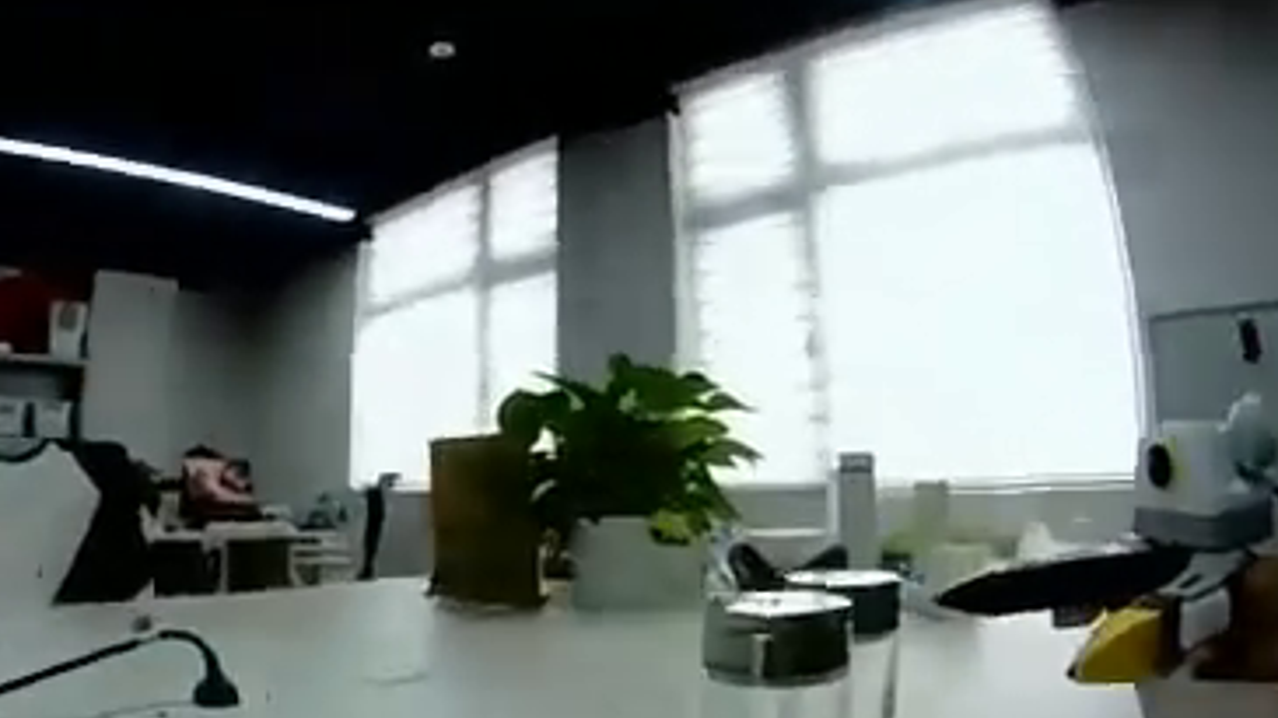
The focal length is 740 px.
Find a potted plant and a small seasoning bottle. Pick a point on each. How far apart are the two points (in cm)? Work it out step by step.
Potted plant: pixel (628, 450), depth ~ 102.8 cm
Small seasoning bottle: pixel (877, 590), depth ~ 29.2 cm
Offset across the image ~ 8.3 cm
Depth offset = 102.8 - 29.2 = 73.6 cm
Distance = sqrt(offset across the image**2 + depth offset**2) = sqrt(8.3**2 + 73.6**2) = 74.1 cm
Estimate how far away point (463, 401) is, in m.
3.772
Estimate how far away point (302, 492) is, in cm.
462.3
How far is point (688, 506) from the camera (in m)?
1.068
